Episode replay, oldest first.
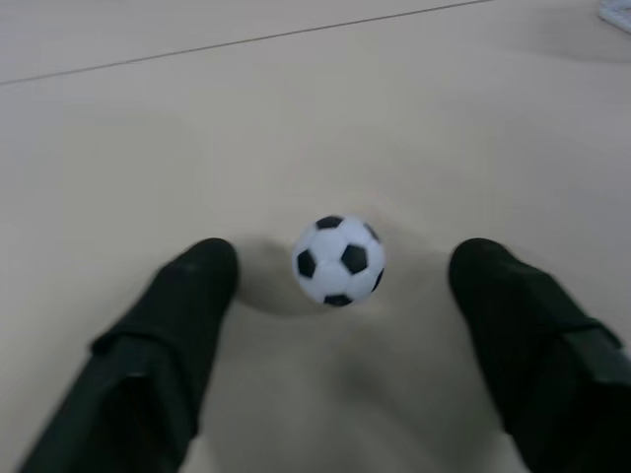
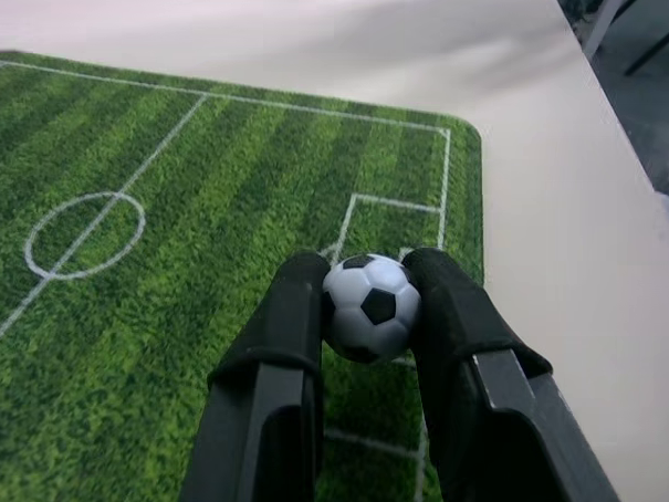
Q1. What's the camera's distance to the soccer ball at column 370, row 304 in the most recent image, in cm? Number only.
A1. 8.2

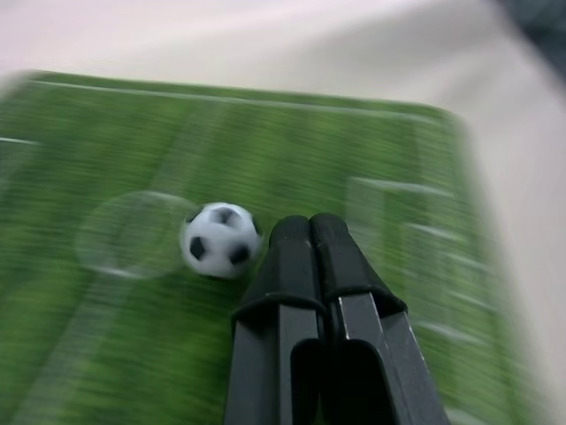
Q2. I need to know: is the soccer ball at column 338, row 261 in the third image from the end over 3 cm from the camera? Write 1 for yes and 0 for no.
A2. 1

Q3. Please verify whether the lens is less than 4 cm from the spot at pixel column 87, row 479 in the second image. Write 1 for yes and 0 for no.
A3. 0

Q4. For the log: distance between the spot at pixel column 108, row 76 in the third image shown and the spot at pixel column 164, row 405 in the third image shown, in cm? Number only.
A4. 18.4

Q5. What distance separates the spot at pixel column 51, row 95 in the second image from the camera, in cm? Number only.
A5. 18.7

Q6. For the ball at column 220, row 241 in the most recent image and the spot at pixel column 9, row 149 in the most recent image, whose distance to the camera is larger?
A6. spot at pixel column 9, row 149 in the most recent image

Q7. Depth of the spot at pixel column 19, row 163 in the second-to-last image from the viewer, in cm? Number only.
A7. 15.1

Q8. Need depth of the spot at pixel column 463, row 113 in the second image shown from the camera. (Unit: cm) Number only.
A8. 17.6

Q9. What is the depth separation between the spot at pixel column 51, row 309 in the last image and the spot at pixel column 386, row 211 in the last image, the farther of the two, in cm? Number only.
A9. 2.0

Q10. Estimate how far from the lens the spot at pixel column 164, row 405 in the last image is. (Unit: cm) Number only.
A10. 8.9

